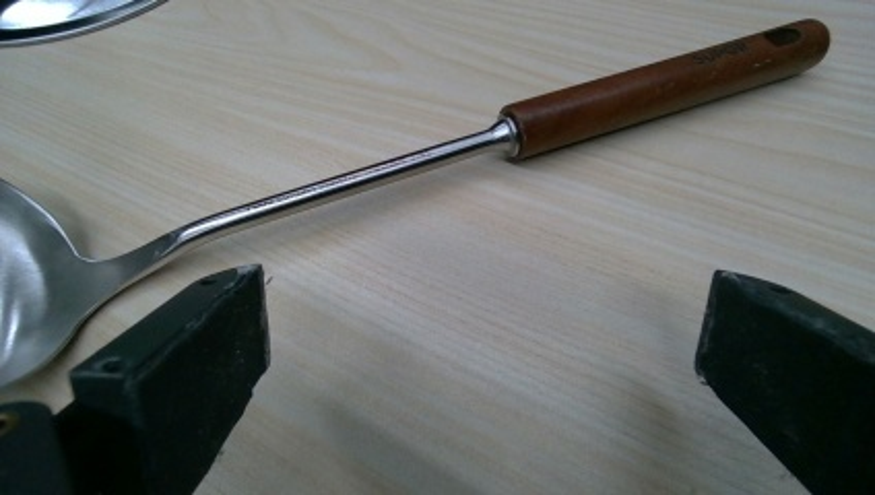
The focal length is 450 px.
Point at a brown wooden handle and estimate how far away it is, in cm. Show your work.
Location: (564, 118)
Opposite edges: (662, 63), (676, 110)
Size in pixels = √((676 − 662)² + (110 − 63)²) = 49 px
True size ≈ 1.6 cm
Distance from the camera = focal length × true size / size in pixels = 450 × 1.6 / 49 = 14.7 cm
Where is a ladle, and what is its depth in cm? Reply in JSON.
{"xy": [58, 283], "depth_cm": 12.7}
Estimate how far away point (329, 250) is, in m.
0.13
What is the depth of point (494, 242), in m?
0.13
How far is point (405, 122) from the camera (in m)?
0.16
